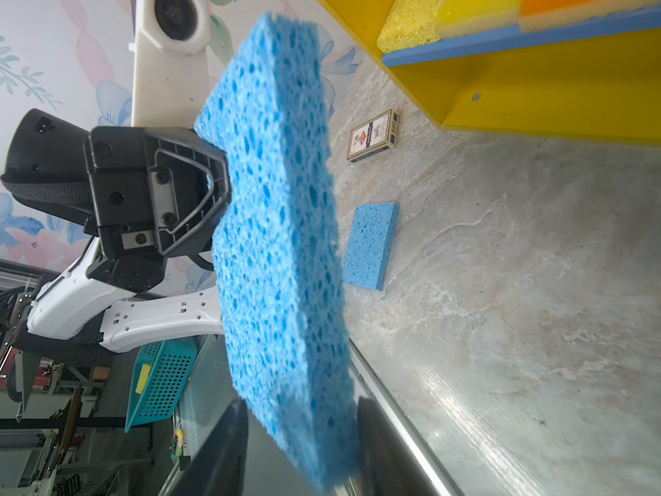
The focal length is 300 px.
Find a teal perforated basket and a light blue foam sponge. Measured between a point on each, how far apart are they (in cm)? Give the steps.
Teal perforated basket: pixel (171, 354), depth ≈ 76.6 cm
Light blue foam sponge: pixel (263, 117), depth ≈ 7.9 cm
Gap across the image ≈ 43.7 cm
Depth gap = 76.6 - 7.9 = 68.7 cm
Distance = √(gap across the image² + depth gap²) = √(43.7² + 68.7²) = 81.4 cm
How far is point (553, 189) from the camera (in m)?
0.288
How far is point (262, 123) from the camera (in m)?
0.079
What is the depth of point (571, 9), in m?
0.175
